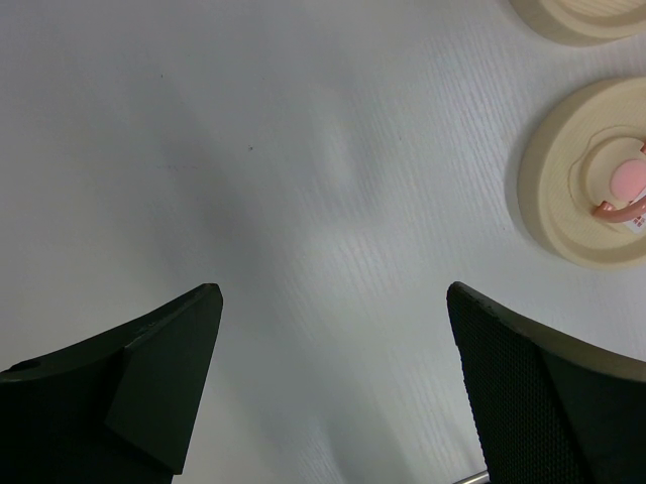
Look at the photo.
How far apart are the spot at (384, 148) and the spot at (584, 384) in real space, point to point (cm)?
My estimate is 18.1 centimetres.
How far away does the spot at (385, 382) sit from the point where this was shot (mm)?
The depth is 277 millimetres.
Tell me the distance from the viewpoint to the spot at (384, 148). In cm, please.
The spot at (384, 148) sits about 22.9 centimetres away.
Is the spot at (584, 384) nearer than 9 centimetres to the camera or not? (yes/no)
yes
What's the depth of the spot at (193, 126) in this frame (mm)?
Approximately 216 millimetres.
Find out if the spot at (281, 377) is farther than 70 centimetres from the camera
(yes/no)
no
